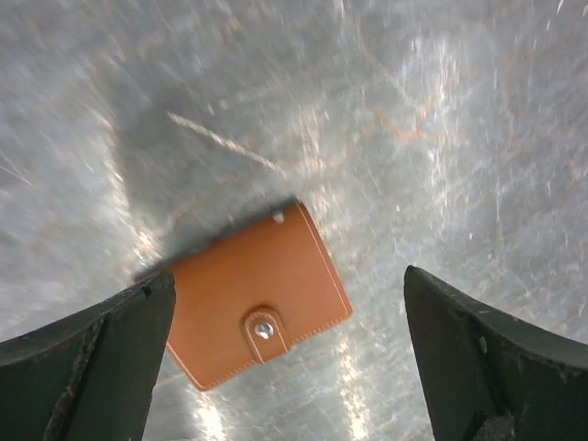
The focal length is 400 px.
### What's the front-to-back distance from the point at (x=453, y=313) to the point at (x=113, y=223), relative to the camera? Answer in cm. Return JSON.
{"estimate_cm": 10.8}

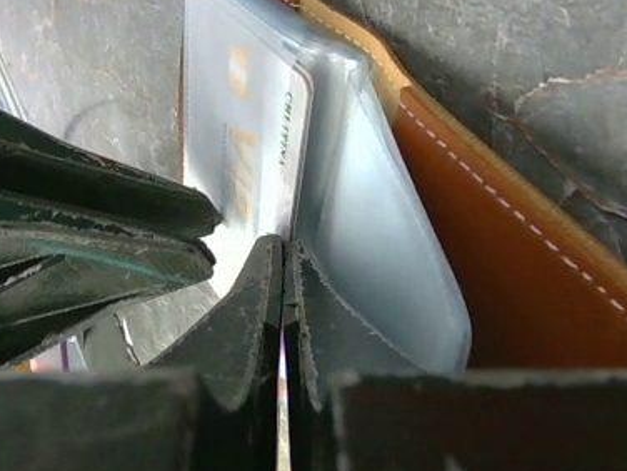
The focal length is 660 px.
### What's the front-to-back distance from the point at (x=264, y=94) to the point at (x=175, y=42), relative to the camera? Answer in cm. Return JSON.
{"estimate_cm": 7.5}

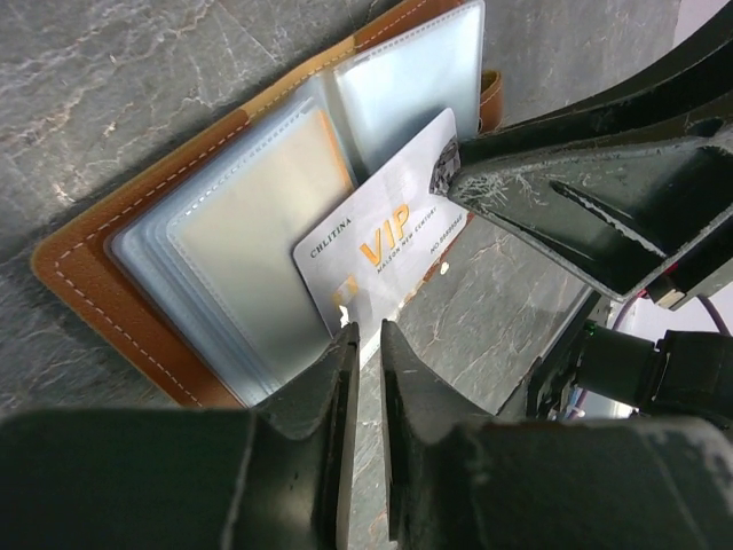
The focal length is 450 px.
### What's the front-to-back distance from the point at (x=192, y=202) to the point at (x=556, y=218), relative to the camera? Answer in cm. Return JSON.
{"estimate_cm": 6.9}

